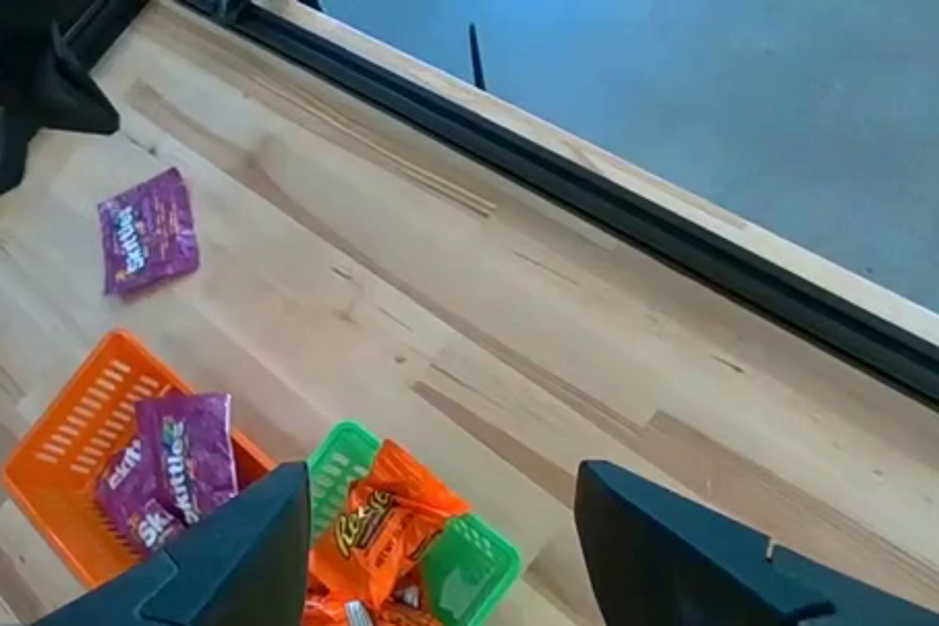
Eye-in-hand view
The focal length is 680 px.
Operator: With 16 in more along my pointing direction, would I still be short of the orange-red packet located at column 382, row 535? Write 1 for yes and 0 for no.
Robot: 0
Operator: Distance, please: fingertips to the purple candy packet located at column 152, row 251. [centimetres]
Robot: That's about 42.6 cm.
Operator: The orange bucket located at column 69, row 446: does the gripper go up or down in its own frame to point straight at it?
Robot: Move down.
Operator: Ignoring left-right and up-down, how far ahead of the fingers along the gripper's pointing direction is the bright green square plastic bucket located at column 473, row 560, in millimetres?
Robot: I'd say 184 mm.
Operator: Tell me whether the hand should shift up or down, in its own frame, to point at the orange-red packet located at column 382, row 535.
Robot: You'd move down.
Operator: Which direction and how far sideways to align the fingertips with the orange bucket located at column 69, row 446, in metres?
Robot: 0.212 m left or so.
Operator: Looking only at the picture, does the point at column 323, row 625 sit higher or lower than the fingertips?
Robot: The point at column 323, row 625 is lower in the picture.
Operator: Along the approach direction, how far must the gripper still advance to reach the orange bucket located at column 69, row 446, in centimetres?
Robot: 27.6 cm forward.
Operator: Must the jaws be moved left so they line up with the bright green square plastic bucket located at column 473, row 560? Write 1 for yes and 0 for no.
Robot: 0
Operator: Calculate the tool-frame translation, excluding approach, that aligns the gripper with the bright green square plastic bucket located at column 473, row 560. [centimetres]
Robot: It's 2.8 cm right and 14.6 cm down.
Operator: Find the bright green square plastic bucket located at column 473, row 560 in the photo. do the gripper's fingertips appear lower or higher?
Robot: In the photo, the gripper's fingertips appear higher than the bright green square plastic bucket located at column 473, row 560.
